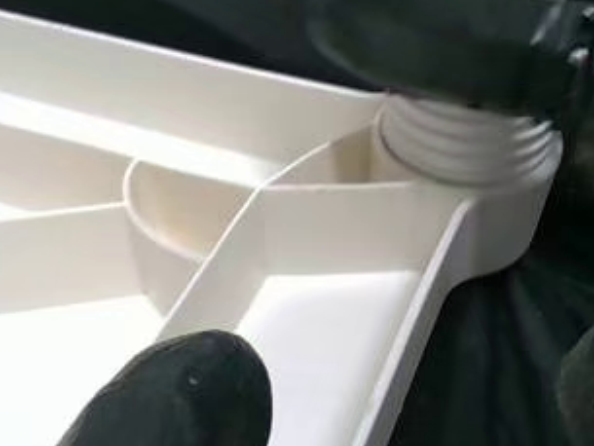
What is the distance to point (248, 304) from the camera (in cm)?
19.6

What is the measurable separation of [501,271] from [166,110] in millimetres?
107

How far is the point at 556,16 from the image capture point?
0.505ft

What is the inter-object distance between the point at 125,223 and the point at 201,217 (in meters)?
0.021

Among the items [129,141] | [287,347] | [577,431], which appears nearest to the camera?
[577,431]

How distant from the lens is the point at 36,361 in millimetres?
192

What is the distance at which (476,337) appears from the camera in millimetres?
208

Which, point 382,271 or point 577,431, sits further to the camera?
point 382,271

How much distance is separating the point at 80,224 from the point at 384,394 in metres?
0.091

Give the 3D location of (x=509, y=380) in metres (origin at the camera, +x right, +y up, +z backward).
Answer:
(0.055, -0.040, -0.197)

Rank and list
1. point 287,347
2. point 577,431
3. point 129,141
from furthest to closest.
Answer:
point 129,141 → point 287,347 → point 577,431

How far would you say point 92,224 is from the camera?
0.655 ft

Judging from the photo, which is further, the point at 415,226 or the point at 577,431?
the point at 415,226

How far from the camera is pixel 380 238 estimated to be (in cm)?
19.9

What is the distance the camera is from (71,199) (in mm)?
236

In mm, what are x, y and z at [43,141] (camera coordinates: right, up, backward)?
(-72, 23, -234)

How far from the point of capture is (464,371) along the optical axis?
7.86 inches

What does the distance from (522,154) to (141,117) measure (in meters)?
0.111

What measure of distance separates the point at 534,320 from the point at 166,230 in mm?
103

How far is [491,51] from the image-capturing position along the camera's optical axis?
0.517 ft

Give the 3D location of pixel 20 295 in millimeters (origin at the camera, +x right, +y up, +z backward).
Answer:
(-70, -19, -204)

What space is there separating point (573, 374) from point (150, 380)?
5.1cm
